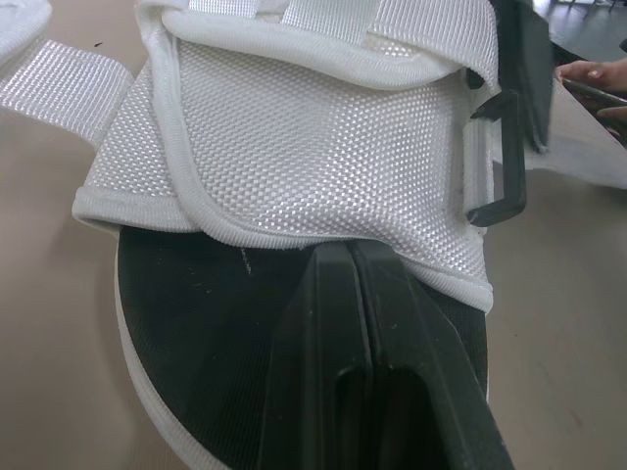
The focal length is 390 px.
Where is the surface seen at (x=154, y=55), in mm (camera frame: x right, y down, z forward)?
(-44, -48, 103)

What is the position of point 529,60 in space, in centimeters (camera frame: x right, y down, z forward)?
(6.0, -4.9, 10.7)

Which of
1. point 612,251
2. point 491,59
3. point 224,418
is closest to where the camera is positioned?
point 224,418

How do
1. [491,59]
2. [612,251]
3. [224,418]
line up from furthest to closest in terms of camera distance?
[612,251] > [491,59] > [224,418]

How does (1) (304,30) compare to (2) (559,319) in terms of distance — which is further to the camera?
(2) (559,319)

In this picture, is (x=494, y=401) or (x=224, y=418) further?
(x=494, y=401)

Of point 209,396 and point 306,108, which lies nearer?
point 209,396

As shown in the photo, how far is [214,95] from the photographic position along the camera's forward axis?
0.327 ft

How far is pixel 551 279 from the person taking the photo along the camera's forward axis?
0.14 m

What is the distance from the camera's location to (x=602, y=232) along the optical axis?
0.510 ft

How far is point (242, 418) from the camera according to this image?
7.9 centimetres

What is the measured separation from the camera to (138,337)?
0.08 m

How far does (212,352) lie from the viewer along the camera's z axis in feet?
0.29

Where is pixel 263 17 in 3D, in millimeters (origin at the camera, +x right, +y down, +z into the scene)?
(-14, -57, 99)

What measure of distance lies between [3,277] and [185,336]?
7.3 centimetres

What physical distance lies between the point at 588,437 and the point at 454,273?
0.187 ft

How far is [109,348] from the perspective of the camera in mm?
104

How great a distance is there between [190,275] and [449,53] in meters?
0.09

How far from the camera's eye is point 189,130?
0.10 m

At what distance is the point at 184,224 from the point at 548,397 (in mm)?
109

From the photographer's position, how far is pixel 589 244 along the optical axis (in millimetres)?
150

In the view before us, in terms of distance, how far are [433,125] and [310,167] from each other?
0.132ft

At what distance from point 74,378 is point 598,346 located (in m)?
0.15
